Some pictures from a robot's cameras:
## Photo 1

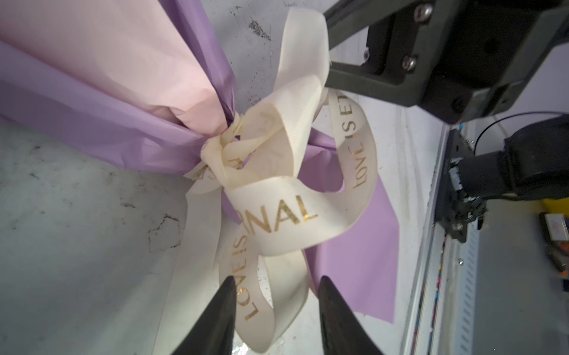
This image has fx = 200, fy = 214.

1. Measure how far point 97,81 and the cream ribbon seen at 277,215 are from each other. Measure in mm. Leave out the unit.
91
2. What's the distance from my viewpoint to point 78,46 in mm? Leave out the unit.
76
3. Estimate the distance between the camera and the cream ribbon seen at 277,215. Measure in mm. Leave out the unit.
78
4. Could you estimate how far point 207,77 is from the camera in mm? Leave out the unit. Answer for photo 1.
100
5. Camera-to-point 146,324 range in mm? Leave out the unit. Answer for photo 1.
129
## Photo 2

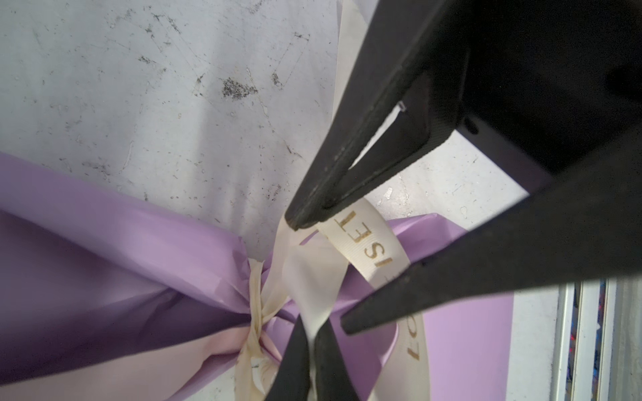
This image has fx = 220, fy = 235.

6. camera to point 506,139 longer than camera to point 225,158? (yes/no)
no
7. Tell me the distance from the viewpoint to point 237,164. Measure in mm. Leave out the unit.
181
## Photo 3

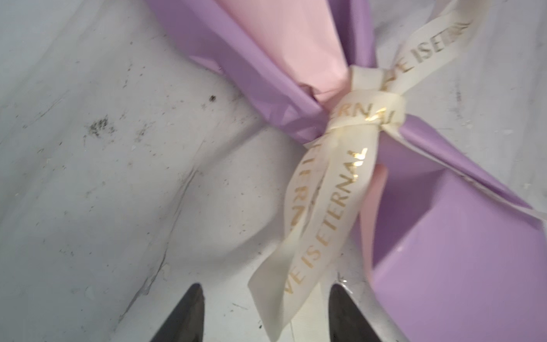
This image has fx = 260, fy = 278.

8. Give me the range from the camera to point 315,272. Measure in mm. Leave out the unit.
136
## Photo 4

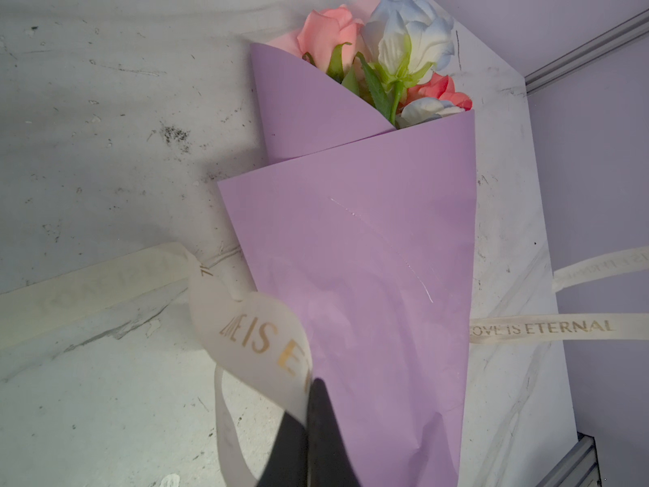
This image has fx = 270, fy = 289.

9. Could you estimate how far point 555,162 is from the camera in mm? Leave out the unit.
641
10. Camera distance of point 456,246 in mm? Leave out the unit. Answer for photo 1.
314
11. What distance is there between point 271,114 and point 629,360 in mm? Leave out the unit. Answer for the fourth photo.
756
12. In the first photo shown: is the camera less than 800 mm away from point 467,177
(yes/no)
yes
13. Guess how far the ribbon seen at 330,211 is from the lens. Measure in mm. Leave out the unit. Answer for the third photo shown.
136
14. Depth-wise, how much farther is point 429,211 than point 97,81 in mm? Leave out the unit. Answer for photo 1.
218
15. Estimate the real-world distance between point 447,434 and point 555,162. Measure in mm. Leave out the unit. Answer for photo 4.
633
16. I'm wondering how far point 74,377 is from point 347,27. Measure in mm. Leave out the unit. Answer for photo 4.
312
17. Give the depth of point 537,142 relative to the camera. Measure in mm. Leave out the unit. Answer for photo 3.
237
